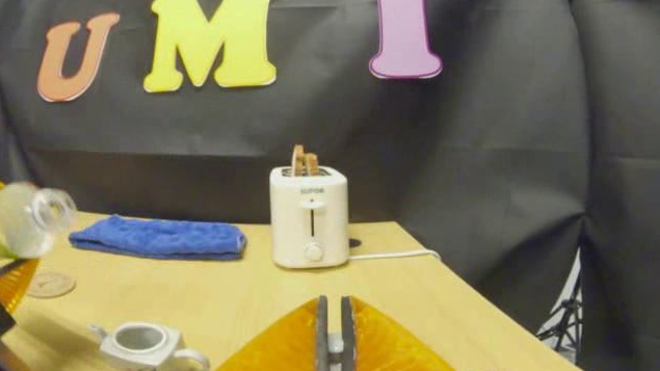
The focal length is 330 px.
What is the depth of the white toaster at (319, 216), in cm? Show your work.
Physical size ≈ 12.1 cm
Edge pixels: (271, 218), (347, 216)
Size in the image = √((347 - 271)² + (218 - 216)²) = 76 px
Distance from the camera = focal length · physical size / size in the image = 330 · 12.1 / 76 = 52.5 cm
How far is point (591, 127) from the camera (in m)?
0.573
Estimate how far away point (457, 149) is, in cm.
72.8
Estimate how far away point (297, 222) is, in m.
0.508
